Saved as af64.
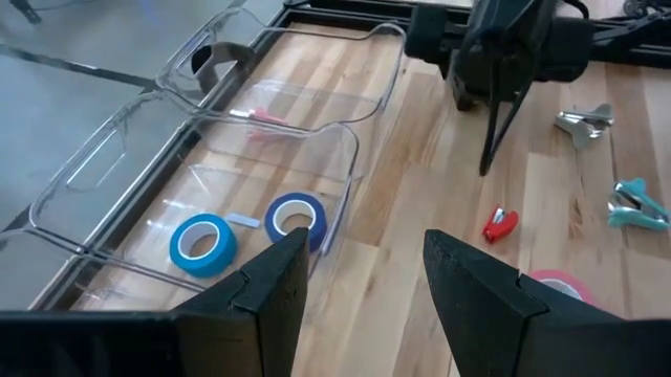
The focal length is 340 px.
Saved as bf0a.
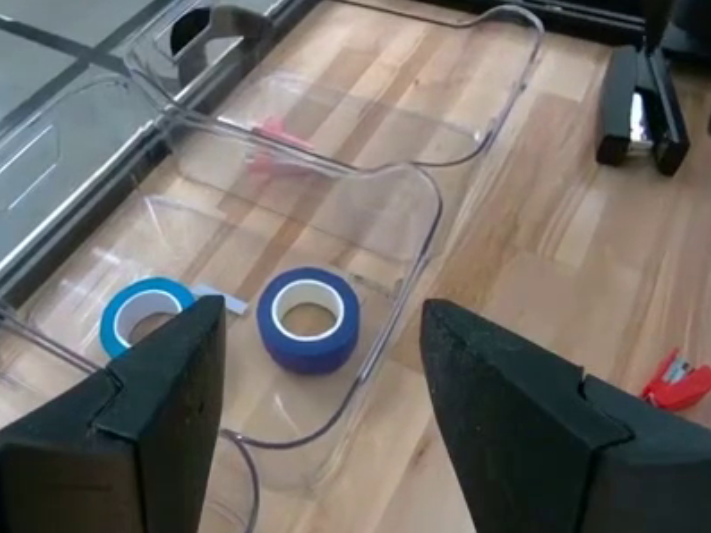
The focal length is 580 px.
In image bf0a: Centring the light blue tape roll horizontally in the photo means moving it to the right.
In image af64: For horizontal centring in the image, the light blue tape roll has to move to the right.
